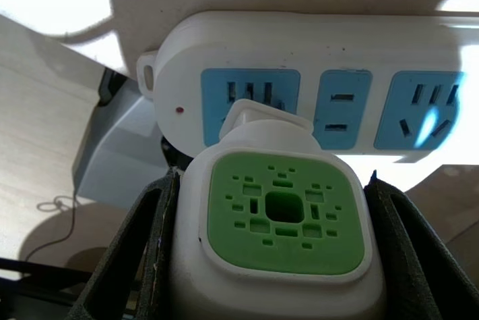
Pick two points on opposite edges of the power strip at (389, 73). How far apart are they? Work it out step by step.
Actual size ~ 5.9 cm
Endpoints: (388, 161), (391, 16)
Apparent size = sqrt((391 - 388)**2 + (161 - 16)**2) = 145 px
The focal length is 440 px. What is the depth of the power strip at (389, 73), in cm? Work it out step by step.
Depth = focal length * actual size / apparent size = 440 * 5.9 / 145 = 17.9 cm
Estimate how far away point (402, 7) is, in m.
0.180
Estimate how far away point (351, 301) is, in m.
0.088
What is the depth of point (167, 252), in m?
0.096
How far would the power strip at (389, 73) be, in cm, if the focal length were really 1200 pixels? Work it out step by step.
Depth = focal length * actual size / apparent size = 1200 * 5.9 / 145 = 48.8 cm
